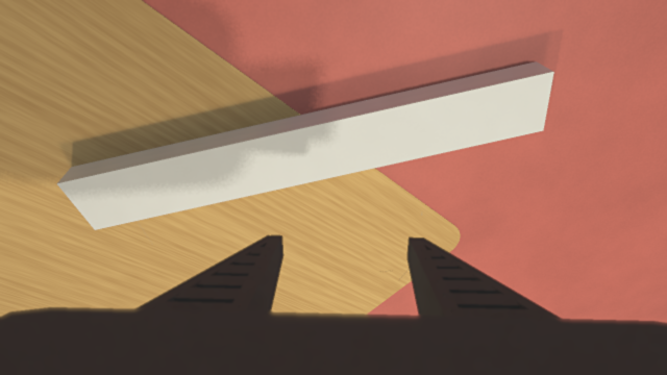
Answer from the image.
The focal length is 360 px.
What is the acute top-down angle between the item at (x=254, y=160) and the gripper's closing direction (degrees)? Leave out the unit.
10
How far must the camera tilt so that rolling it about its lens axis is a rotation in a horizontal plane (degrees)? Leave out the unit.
37
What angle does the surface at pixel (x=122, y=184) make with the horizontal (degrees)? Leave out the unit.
0
